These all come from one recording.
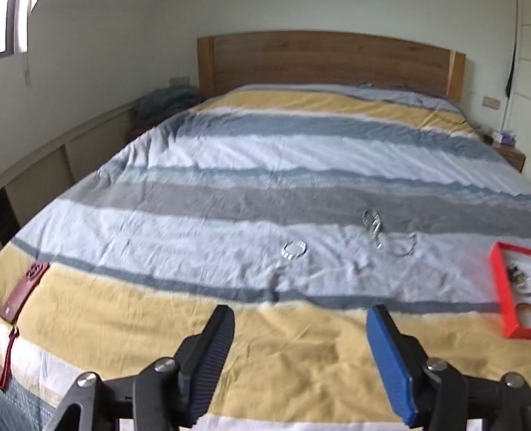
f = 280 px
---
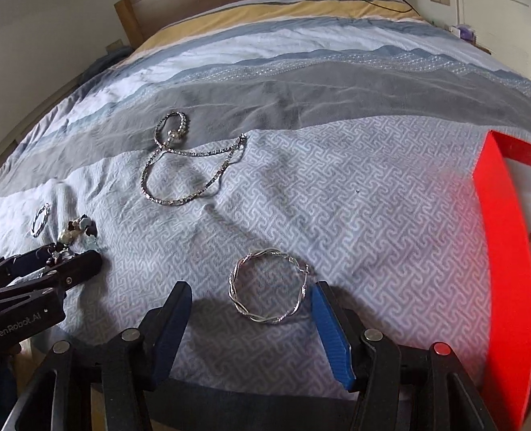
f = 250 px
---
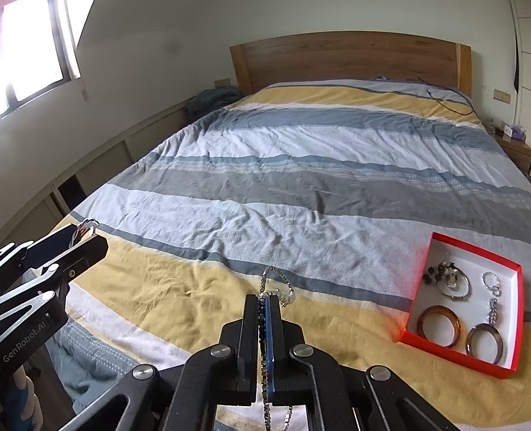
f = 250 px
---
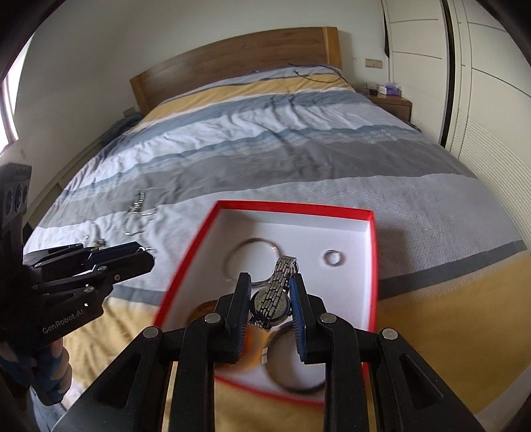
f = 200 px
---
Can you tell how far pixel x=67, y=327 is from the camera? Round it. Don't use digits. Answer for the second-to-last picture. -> thirty-four centimetres
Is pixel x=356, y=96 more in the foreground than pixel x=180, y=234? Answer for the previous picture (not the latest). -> nope
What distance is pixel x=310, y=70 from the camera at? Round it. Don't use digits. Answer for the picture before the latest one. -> one hundred sixty-two centimetres
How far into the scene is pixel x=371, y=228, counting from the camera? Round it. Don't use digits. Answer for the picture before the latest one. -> forty-five centimetres
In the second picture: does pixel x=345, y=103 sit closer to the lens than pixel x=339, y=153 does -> nope
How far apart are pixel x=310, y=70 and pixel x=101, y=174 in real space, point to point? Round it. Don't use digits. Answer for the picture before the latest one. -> one hundred sixty-six centimetres
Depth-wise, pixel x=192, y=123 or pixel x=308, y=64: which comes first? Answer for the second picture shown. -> pixel x=192, y=123
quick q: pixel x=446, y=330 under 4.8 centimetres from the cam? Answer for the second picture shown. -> nope
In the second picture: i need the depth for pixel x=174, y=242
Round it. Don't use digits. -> fourteen centimetres
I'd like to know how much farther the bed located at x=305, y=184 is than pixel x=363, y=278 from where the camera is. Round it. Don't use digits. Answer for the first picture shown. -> twenty-seven centimetres
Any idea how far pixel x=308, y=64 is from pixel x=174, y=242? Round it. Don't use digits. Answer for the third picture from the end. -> twenty-nine centimetres
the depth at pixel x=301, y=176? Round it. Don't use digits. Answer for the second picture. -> fifteen centimetres
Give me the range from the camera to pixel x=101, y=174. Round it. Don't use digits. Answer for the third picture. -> one hundred thirty-nine centimetres
